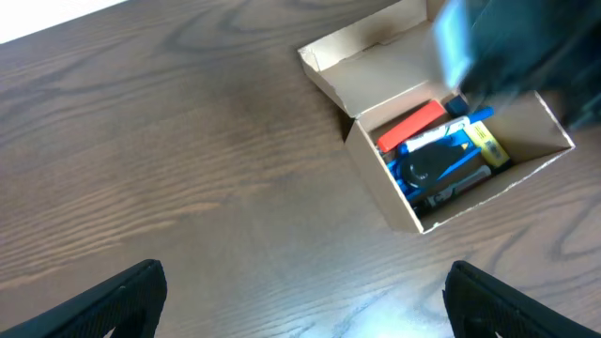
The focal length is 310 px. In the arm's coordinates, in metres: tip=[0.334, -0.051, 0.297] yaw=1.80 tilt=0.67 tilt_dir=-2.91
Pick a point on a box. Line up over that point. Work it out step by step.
Box: at (370, 64)
Where the gripper would land: (301, 246)
Gap right in the picture ≈ 0.085 m
Gap up in the picture ≈ 0.225 m
Picture right, in the arm's axes = (cos(yaw), sin(yaw)) = (cos(1.80), sin(1.80)) = (-0.227, 0.974)
Picture up, in the arm's axes = (-sin(yaw), cos(yaw)) = (-0.974, -0.227)
Move = gap right · picture right + gap up · picture up = 0.085 · (-0.227, 0.974) + 0.225 · (-0.974, -0.227) = (-0.238, 0.032) m
Target = tip + move = (0.334, -0.051) + (-0.238, 0.032) = (0.096, -0.019) m
Distance to move = √((-0.238)² + 0.032²) = 0.240 m
Already lined up (within 0.02 m)? 0.240 ≥ 0.02, so no
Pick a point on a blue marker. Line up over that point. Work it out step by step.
Blue marker: at (454, 126)
Where the gripper would land: (301, 246)
Gap right in the picture ≈ 0.187 m
Gap up in the picture ≈ 0.147 m
Picture right, in the arm's axes = (cos(yaw), sin(yaw)) = (cos(1.80), sin(1.80)) = (-0.227, 0.974)
Picture up, in the arm's axes = (-sin(yaw), cos(yaw)) = (-0.974, -0.227)
Move = gap right · picture right + gap up · picture up = 0.187 · (-0.227, 0.974) + 0.147 · (-0.974, -0.227) = (-0.186, 0.149) m
Target = tip + move = (0.334, -0.051) + (-0.186, 0.149) = (0.148, 0.098) m
Distance to move = √((-0.186)² + 0.149²) = 0.238 m
Already lined up (within 0.02 m)? 0.238 ≥ 0.02, so no
